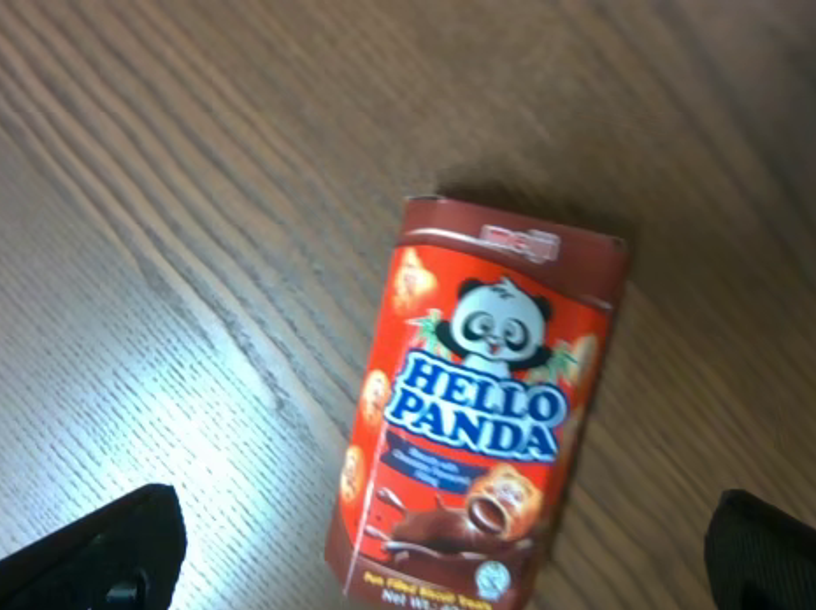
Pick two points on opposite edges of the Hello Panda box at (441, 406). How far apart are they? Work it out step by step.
Actual size ≈ 7.7 cm
Edge pixels: (363, 386), (575, 440)
Size in the image = √((575 - 363)² + (440 - 386)²) = 219 px
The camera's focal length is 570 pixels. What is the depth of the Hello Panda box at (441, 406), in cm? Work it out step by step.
Distance from the camera = focal length × actual size / size in the image = 570 × 7.7 / 219 = 20.0 cm
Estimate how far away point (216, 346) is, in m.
0.232
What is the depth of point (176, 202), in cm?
22.8
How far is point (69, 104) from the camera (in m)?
0.225
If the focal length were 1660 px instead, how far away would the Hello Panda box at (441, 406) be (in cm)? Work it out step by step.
Distance from the camera = focal length × actual size / size in the image = 1660 × 7.7 / 219 = 58.4 cm
